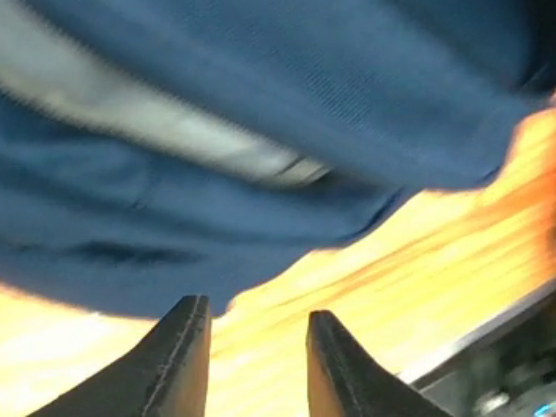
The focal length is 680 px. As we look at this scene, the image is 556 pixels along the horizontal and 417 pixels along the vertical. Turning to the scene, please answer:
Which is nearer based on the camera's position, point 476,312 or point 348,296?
point 348,296

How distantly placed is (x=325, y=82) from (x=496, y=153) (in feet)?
0.311

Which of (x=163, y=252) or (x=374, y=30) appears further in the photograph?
(x=163, y=252)

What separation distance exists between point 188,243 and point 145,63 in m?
0.078

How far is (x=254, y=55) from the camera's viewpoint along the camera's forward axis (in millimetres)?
170

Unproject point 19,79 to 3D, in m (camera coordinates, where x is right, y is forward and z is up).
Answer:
(-0.065, 0.169, 0.032)

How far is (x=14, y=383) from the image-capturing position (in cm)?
26.1

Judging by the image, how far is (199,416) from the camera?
0.137 m

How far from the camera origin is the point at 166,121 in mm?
190

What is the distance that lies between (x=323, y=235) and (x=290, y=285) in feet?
0.289

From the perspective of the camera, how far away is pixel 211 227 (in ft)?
0.727

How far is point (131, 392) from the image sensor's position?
0.091 meters

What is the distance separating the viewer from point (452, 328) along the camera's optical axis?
0.420 m

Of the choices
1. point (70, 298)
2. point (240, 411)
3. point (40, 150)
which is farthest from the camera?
point (240, 411)

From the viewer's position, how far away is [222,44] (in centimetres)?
16.5

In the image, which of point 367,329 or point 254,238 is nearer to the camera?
point 254,238

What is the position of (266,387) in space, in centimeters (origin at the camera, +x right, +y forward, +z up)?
(-0.6, 33.6, -9.0)

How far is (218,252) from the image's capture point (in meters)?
0.237

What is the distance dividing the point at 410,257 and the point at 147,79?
264 millimetres

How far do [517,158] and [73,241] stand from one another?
34.1 cm

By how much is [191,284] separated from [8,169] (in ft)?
0.279

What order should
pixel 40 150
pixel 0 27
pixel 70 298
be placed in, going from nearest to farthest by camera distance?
pixel 0 27
pixel 40 150
pixel 70 298

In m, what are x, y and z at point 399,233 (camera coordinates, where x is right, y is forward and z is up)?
(0.068, 0.389, -0.015)
